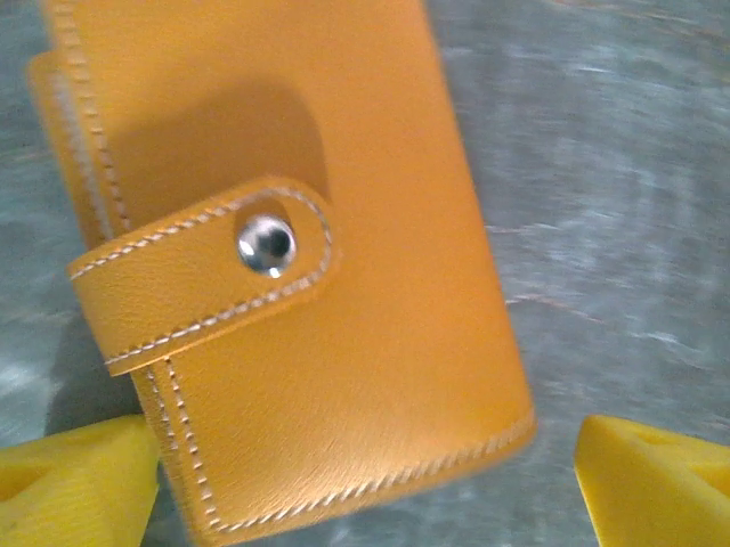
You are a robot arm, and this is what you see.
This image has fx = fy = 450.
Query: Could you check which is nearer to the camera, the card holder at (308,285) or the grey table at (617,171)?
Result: The card holder
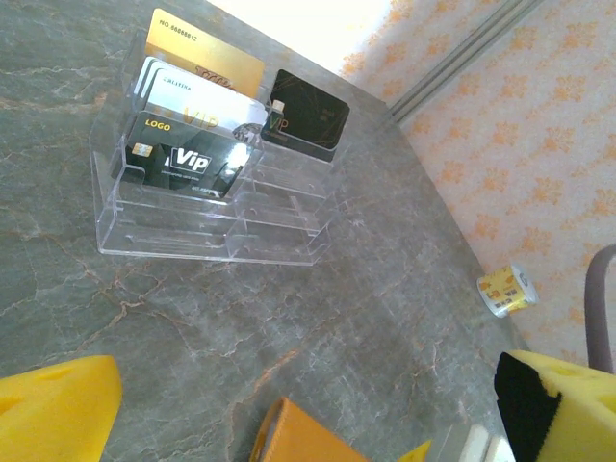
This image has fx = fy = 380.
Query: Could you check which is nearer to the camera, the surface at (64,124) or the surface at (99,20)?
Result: The surface at (64,124)
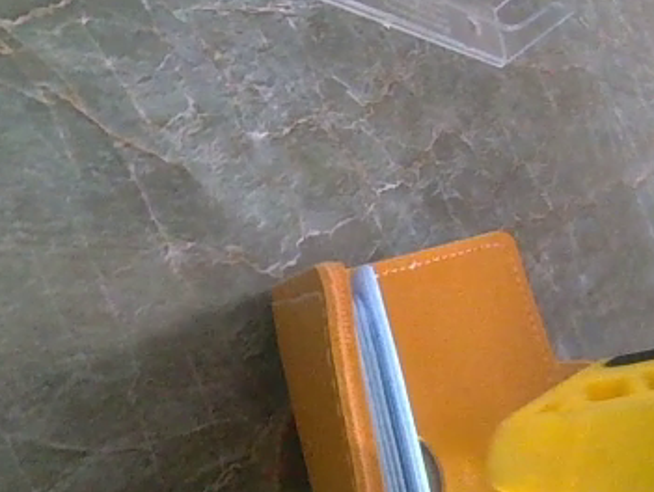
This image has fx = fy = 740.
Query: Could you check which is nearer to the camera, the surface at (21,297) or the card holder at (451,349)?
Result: The surface at (21,297)
